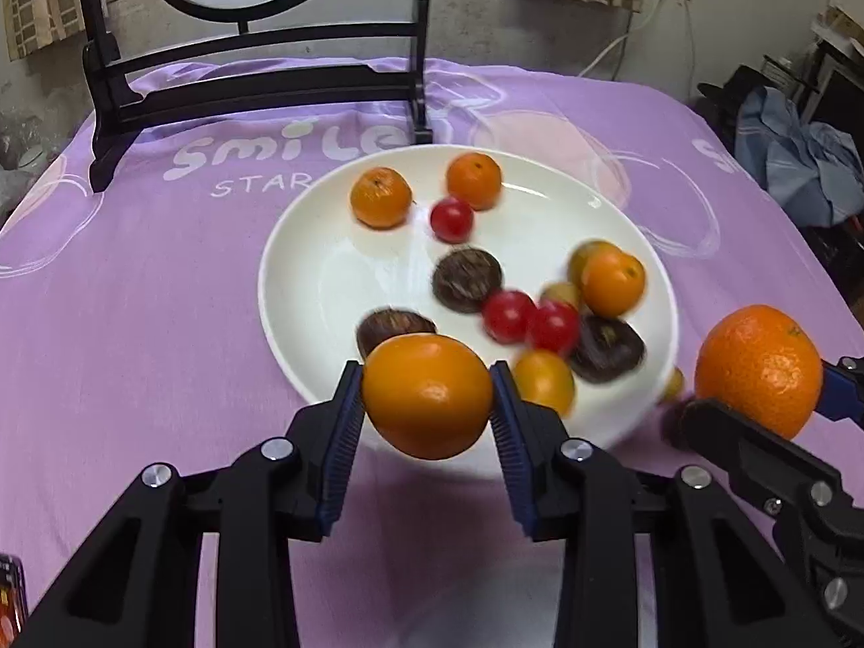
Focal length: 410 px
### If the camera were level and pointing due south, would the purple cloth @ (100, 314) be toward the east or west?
east

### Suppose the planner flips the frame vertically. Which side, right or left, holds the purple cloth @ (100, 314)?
left

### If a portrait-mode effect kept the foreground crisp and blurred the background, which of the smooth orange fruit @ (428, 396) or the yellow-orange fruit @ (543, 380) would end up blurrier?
the yellow-orange fruit

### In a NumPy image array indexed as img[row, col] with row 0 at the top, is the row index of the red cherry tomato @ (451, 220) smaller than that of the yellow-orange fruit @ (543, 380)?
yes

